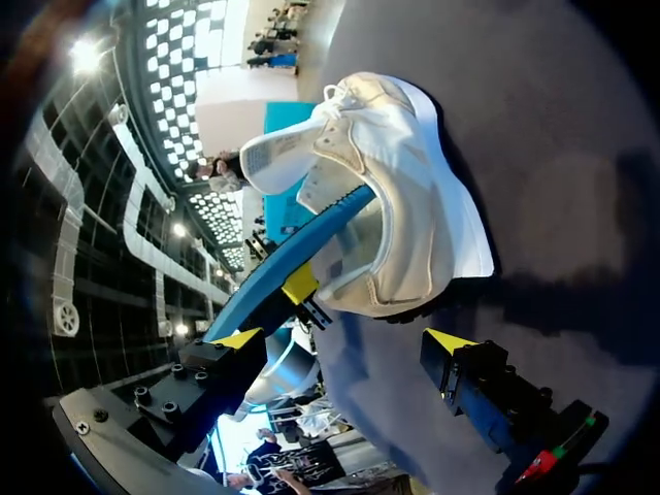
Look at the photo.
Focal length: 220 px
Please tell me the depth of the point at column 283, row 428 as seen from the camera. [m]

3.05 m

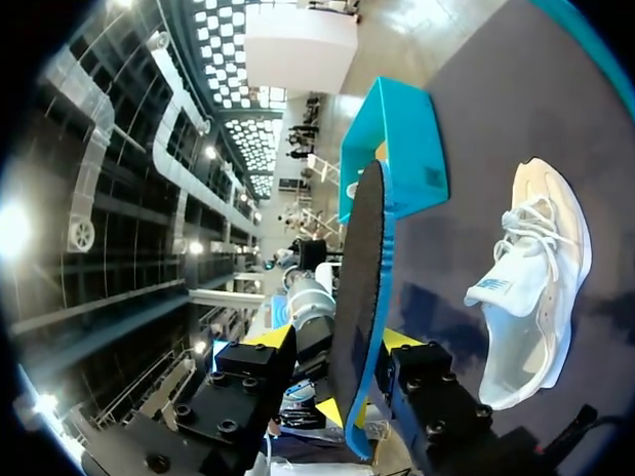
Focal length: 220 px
Please tell me the depth of the point at column 511, row 278 as seen from the camera. [m]

0.11 m

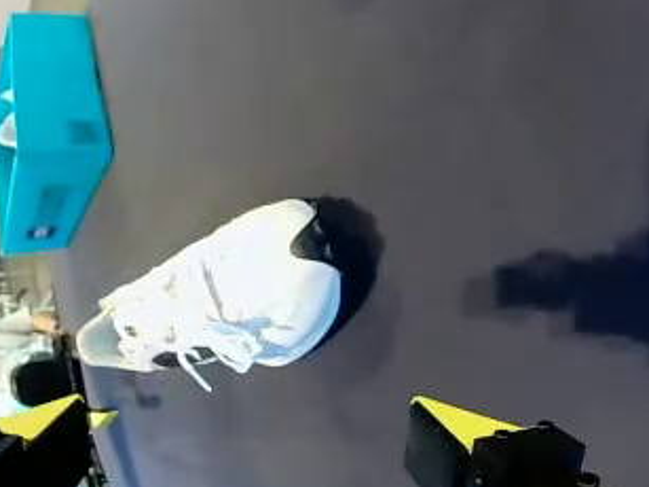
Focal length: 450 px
Please tell me the depth of the point at column 106, row 469 as seen from the camera. [m]

0.86 m

